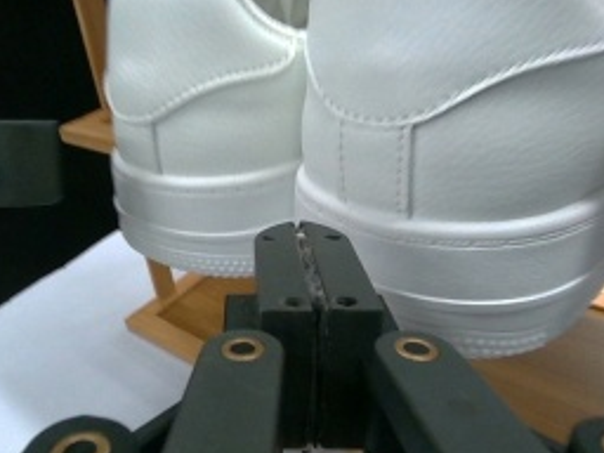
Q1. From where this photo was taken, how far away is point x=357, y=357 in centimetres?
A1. 8.3 centimetres.

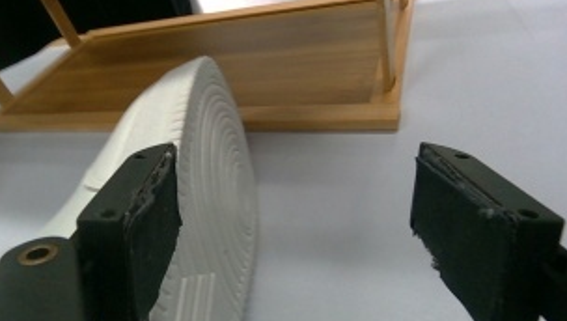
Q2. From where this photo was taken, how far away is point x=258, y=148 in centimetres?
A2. 31.0 centimetres.

